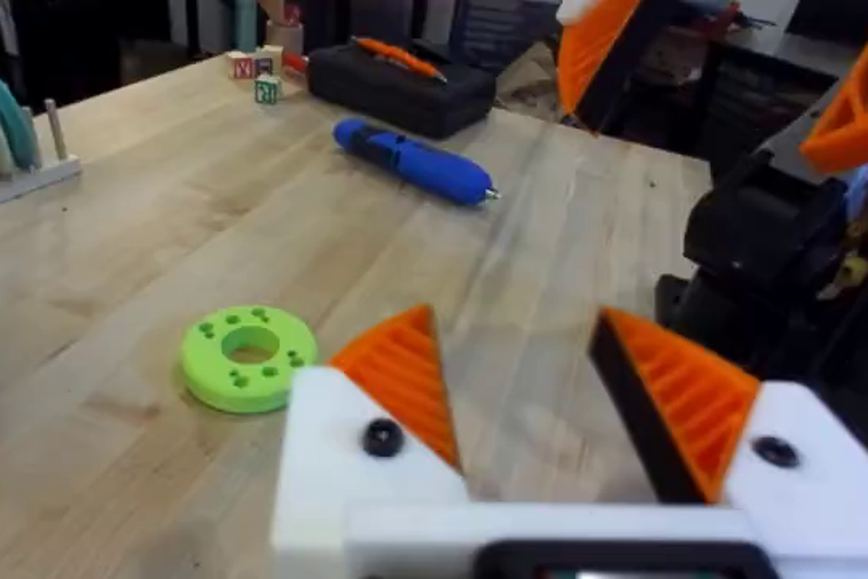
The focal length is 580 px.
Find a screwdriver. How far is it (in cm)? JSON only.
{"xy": [412, 158], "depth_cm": 63.7}
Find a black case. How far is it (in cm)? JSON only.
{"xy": [407, 84], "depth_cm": 77.0}
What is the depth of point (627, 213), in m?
0.678
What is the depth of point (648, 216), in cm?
67.7
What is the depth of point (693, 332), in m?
0.444
